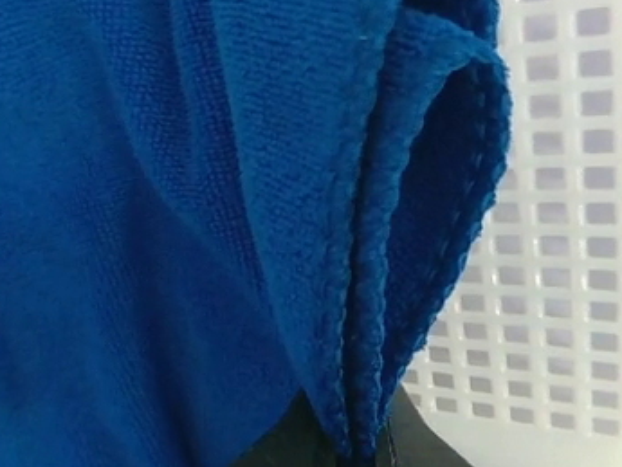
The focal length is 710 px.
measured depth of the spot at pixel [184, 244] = 0.138 meters
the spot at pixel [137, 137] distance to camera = 0.129 meters
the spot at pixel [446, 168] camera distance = 0.112 meters
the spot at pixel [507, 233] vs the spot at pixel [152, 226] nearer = the spot at pixel [152, 226]
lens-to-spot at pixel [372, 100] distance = 0.096 meters
